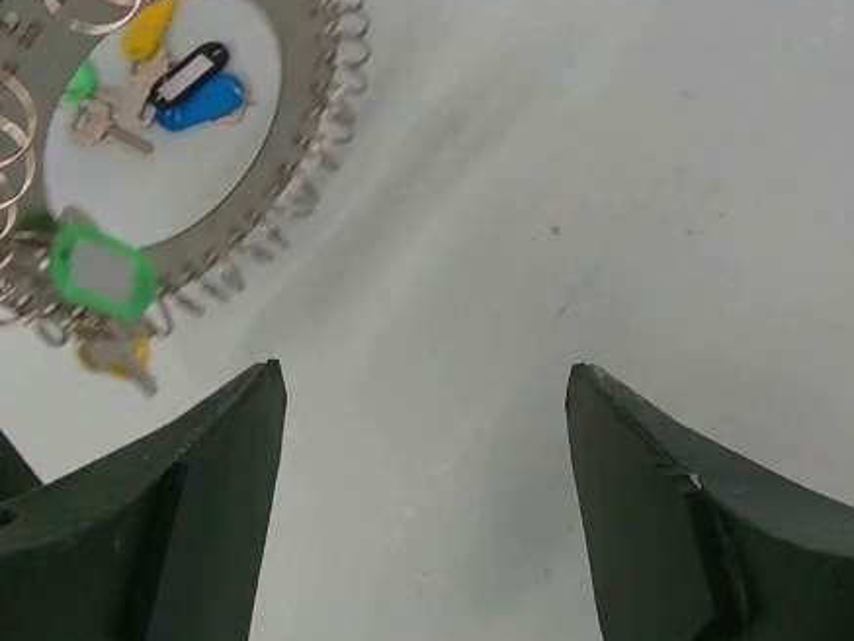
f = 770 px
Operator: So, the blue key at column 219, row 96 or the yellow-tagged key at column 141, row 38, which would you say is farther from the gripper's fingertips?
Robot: yellow-tagged key
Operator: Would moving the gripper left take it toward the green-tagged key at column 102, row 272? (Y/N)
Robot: Y
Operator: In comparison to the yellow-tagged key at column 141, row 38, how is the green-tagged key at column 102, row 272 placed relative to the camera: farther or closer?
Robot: closer
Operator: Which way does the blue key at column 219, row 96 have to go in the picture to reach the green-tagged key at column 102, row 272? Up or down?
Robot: down
